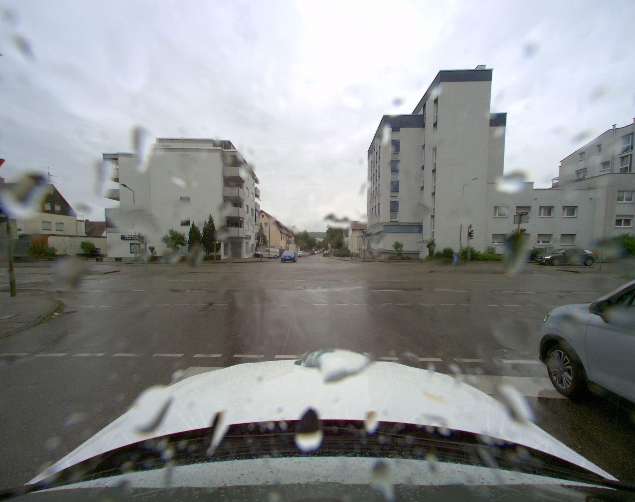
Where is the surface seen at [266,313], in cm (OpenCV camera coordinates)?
(-149, 180, 758)

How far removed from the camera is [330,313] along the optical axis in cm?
747

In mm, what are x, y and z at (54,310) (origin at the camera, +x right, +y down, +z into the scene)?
(-8487, 1884, 8263)

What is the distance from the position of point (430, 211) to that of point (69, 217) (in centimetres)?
5359

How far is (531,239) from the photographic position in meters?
32.0

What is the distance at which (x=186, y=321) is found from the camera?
21.8 feet

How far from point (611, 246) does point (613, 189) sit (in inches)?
262

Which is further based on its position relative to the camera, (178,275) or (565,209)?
(565,209)

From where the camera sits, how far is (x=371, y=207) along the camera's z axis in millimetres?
47157

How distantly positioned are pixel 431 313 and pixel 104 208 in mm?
45717

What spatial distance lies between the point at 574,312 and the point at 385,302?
249 inches

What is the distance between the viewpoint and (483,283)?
1423 cm

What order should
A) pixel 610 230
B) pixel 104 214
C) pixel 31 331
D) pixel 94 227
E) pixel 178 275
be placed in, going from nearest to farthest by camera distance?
pixel 31 331
pixel 178 275
pixel 610 230
pixel 104 214
pixel 94 227

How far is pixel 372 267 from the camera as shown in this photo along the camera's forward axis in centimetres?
2384

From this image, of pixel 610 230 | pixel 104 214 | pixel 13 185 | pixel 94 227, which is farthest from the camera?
pixel 94 227

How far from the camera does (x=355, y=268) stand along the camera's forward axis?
73.6ft

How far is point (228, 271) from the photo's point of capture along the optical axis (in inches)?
828

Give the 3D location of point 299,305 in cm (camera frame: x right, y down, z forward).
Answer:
(-62, 181, 887)

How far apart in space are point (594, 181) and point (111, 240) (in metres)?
60.6

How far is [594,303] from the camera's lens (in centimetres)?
257

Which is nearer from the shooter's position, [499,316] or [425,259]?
[499,316]

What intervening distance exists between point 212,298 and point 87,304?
14.8 ft
